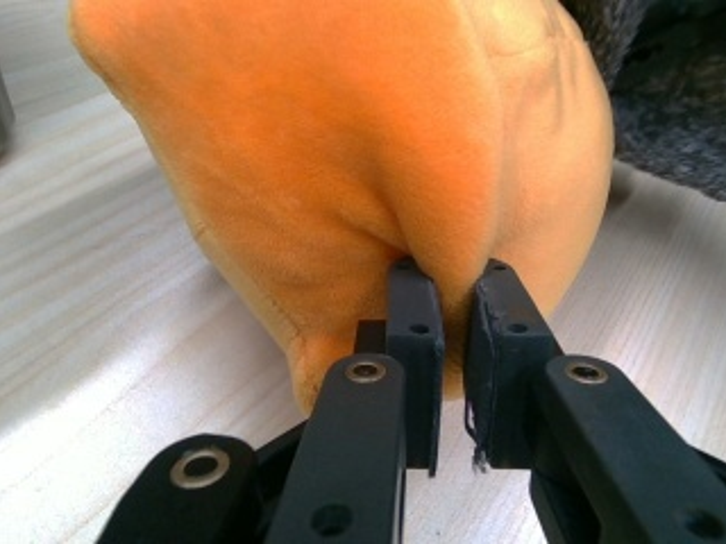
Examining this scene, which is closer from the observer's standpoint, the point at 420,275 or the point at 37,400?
the point at 420,275

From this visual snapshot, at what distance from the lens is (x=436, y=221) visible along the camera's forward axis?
88mm

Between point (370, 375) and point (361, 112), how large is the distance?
0.05m

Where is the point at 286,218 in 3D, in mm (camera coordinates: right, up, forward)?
(-15, 11, 99)

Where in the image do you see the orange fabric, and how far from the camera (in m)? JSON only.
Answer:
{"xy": [423, 214], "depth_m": 0.089}

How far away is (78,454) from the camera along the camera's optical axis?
0.420 feet

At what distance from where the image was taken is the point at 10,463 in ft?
0.41

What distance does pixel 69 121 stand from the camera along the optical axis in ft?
0.65

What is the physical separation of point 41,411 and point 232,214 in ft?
0.26

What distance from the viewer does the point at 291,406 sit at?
0.470 feet

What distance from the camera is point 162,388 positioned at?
0.14 m

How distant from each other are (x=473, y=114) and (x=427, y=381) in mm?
45

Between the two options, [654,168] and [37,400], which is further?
[654,168]

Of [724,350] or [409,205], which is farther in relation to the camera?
[724,350]

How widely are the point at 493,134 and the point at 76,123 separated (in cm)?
17.9

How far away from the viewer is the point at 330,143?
0.312 ft

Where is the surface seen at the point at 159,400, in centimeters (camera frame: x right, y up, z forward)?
(-5.5, -3.5, 13.9)

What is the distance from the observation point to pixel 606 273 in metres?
0.20
